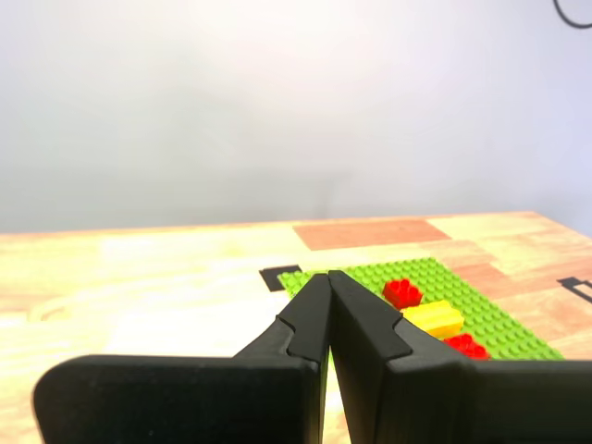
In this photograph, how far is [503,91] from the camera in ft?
4.301

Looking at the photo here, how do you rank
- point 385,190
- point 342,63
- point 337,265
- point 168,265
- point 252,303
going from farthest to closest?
point 385,190
point 342,63
point 337,265
point 168,265
point 252,303

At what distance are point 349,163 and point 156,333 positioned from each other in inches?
38.45

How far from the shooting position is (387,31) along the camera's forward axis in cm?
105.6

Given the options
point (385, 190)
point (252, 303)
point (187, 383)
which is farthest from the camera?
point (385, 190)

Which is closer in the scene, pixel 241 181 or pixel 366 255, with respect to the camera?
pixel 366 255

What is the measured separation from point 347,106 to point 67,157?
0.775m

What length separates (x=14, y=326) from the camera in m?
0.306

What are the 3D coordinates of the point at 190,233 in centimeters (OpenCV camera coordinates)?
(-14.2, 1.7, 49.8)

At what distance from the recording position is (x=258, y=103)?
1.000 m

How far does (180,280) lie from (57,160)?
67.2 cm

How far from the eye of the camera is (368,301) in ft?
0.270

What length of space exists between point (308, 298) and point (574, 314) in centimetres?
54.3

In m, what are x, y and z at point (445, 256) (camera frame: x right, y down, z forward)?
(0.237, 0.055, 0.567)

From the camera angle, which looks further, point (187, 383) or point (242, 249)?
point (242, 249)

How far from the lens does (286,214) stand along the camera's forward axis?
1.193 m

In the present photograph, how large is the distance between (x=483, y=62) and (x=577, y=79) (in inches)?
19.09

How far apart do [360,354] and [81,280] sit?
0.383m

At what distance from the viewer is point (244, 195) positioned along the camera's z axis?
110.3 cm

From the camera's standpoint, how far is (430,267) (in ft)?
1.708

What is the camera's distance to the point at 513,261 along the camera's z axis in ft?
1.941

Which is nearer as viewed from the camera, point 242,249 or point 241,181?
point 242,249

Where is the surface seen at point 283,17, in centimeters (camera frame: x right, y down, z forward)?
(-2.6, -52.5, 92.9)
